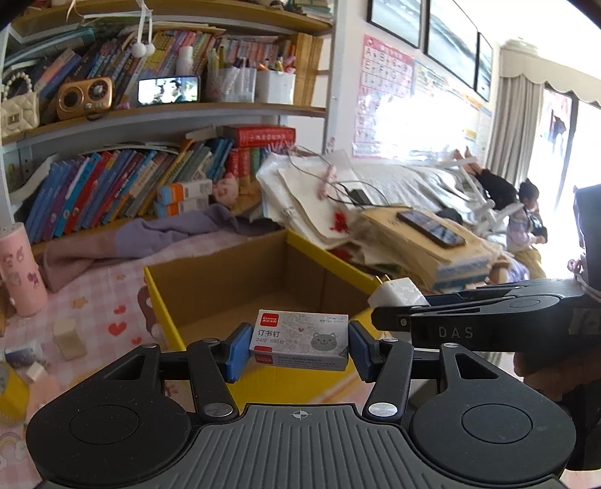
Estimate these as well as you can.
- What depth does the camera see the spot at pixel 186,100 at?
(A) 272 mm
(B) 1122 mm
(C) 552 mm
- C
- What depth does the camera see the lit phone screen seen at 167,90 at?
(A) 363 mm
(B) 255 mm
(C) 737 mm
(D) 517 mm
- D
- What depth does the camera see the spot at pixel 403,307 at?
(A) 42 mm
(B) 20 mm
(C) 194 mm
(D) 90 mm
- C
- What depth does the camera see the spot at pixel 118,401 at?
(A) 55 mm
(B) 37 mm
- A
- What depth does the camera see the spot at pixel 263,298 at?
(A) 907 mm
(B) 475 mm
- B
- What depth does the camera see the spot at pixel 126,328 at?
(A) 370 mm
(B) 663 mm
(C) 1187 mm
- A
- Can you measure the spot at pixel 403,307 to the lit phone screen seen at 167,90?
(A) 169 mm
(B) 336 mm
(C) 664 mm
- C
